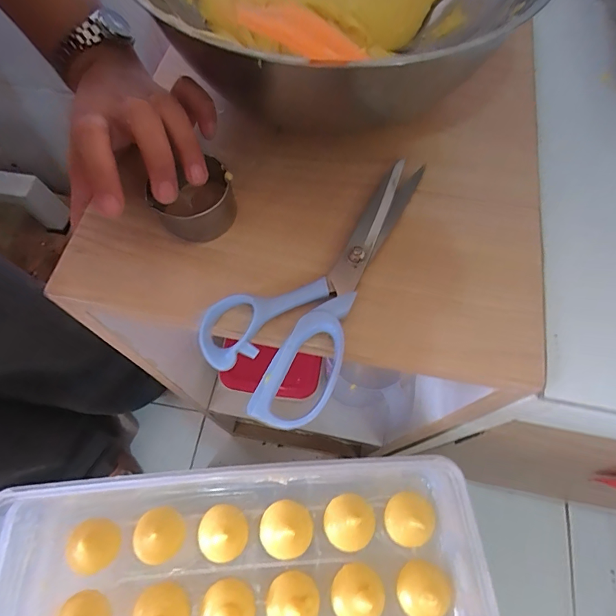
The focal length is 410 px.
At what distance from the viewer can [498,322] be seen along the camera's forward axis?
0.243 metres

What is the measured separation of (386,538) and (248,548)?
0.117 metres

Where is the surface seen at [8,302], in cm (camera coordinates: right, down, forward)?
(-37.1, -0.6, 50.5)

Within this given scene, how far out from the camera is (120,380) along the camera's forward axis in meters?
0.722

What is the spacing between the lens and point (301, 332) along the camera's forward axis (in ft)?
0.750

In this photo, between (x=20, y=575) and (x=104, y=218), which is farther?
(x=20, y=575)

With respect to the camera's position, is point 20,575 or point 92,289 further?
point 20,575

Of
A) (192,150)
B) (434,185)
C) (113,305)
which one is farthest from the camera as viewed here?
(434,185)

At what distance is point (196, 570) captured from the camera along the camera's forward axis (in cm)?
33.7

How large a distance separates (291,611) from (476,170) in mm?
354

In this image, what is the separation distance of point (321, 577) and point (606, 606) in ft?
2.477

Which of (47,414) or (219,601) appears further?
(47,414)

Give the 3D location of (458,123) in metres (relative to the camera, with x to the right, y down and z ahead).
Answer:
(0.109, -0.133, 0.294)

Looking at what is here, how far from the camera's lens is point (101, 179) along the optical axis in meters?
0.211

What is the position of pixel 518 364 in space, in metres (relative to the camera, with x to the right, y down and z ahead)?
(0.120, 0.032, 0.234)

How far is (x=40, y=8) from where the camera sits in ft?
0.871

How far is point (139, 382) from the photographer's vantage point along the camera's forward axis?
76.9 cm

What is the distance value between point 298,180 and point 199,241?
83 mm

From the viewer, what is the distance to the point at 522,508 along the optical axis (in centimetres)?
82.2

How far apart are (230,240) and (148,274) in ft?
0.185

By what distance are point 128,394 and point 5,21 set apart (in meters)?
0.660

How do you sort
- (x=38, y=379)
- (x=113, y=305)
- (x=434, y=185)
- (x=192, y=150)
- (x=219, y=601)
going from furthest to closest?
(x=38, y=379), (x=219, y=601), (x=434, y=185), (x=113, y=305), (x=192, y=150)

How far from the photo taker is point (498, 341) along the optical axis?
23.7cm
